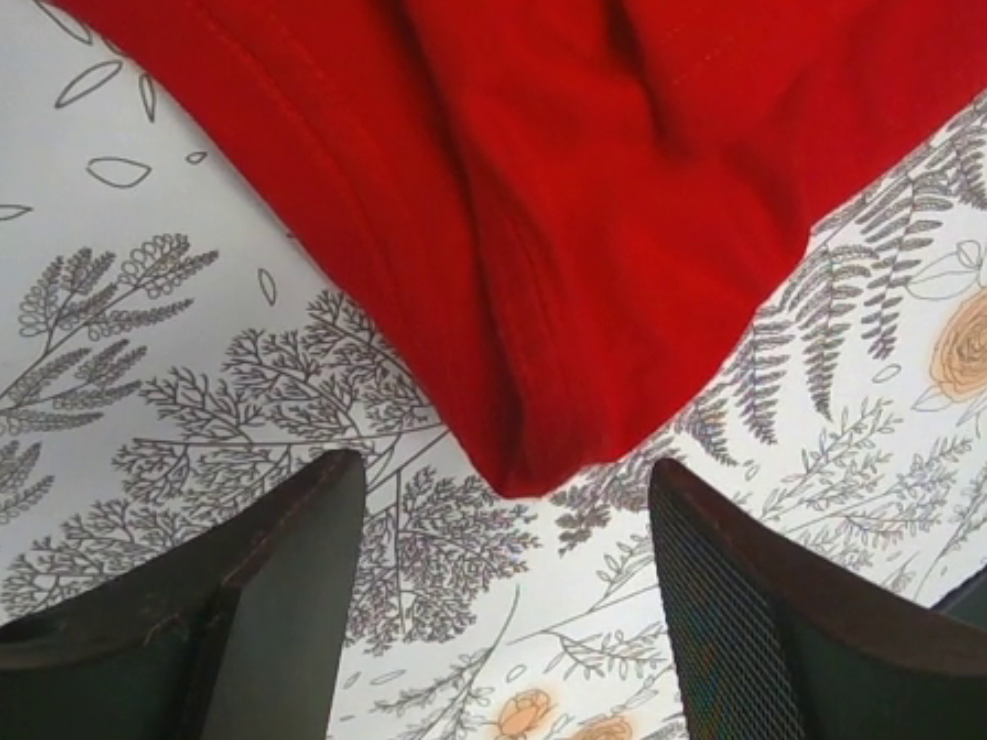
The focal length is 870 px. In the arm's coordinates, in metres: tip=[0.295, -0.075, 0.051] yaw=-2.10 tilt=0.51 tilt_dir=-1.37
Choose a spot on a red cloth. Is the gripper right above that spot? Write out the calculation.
Red cloth: pixel (556, 84)
Going straight down, the gripper lands at: (459, 412)
Error right in the picture ≈ 0.016 m
Error up in the picture ≈ 0.062 m
Picture right, in the arm's axes = (cos(yaw), sin(yaw)) = (cos(-2.10), sin(-2.10)) = (-0.505, -0.863)
Picture up, in the arm's axes = (-sin(yaw), cos(yaw)) = (0.863, -0.505)
Move = error right × picture right + error up × picture up = 0.016 × (-0.505, -0.863) + 0.062 × (0.863, -0.505) = (0.045, -0.045) m
Goal = tip + move = (0.295, -0.075) + (0.045, -0.045) = (0.340, -0.120) m
Distance to move = √(0.045² + (-0.045)²) = 0.064 m
Lined up (within 0.02 m)? 0.064 ≥ 0.02, so no
